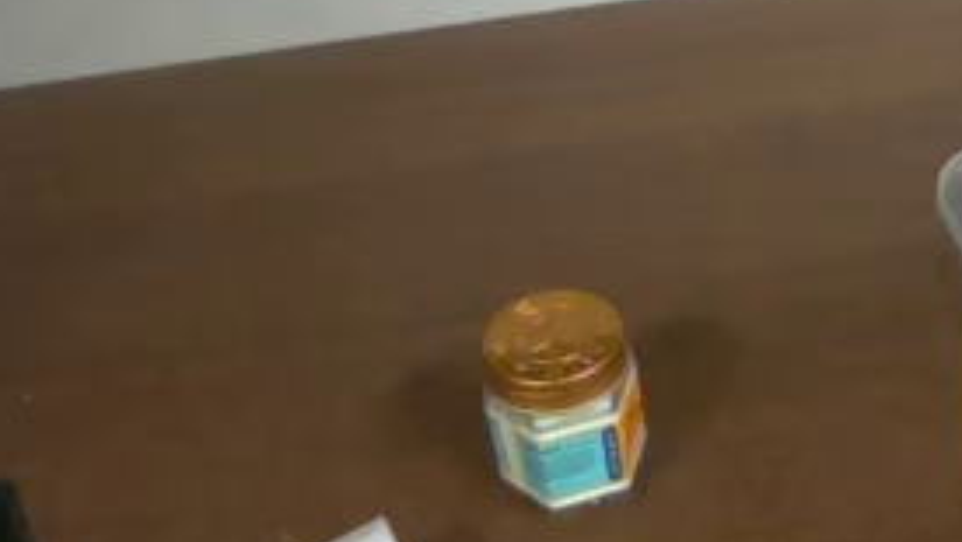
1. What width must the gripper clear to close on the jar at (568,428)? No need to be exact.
4 cm
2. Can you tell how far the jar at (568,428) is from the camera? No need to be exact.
31 cm
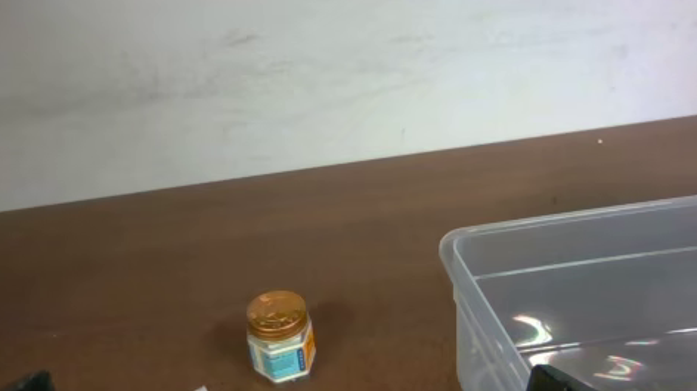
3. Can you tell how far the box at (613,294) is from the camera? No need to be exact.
30 cm
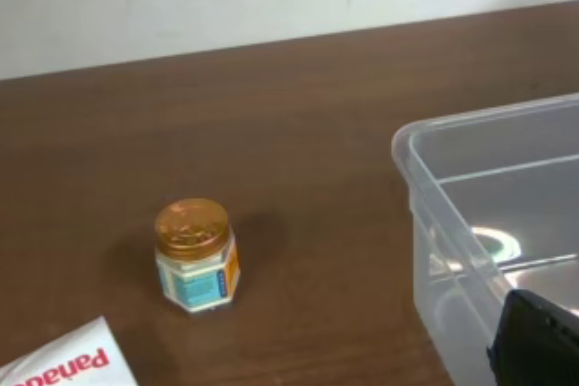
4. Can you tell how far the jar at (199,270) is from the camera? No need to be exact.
31 cm
